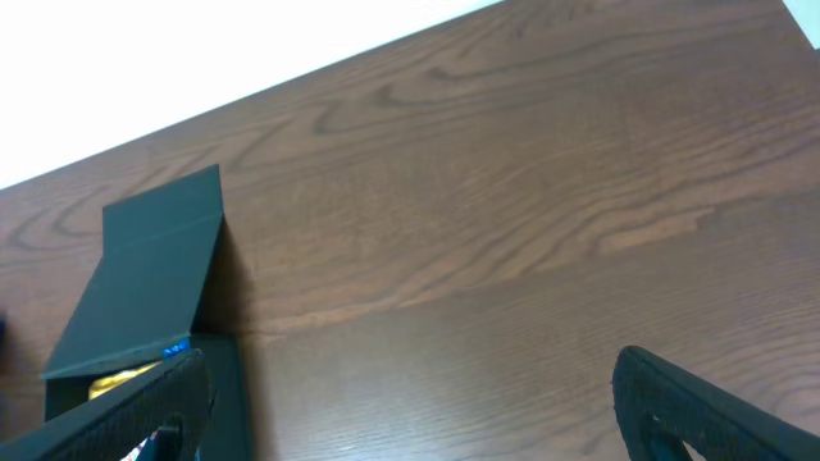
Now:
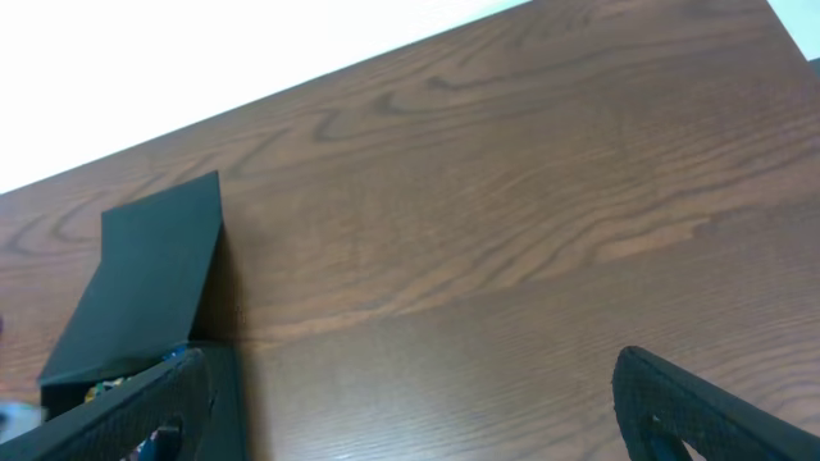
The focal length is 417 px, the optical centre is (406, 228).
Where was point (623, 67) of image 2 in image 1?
[626, 56]
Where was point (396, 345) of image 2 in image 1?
[398, 337]
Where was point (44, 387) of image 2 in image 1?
[48, 381]
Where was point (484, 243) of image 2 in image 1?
[487, 235]
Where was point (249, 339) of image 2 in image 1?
[251, 332]
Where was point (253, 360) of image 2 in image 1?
[255, 353]
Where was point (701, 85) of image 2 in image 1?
[705, 74]
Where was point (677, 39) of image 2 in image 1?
[681, 27]
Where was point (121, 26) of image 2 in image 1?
[118, 18]
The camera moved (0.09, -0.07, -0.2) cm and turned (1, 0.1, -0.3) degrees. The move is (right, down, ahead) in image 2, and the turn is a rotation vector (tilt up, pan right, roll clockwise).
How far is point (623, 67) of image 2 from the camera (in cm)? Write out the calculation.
Same point in image 1: (626, 56)
Lens distortion: small
Without the rotation = (626, 56) rotated by (-1, -0.1, 0.3) degrees = (624, 66)
Parallax in x = 624 - 623 = 1 px, too small to triangulate
Estimated depth ~ 48.7 cm
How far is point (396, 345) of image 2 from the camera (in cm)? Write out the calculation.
Same point in image 1: (398, 337)
Lens distortion: small
Without the rotation = (398, 337) rotated by (-1, -0.1, 0.3) degrees = (397, 345)
Parallax in x = 397 - 396 = 1 px, too small to triangulate
Estimated depth ~ 46.4 cm
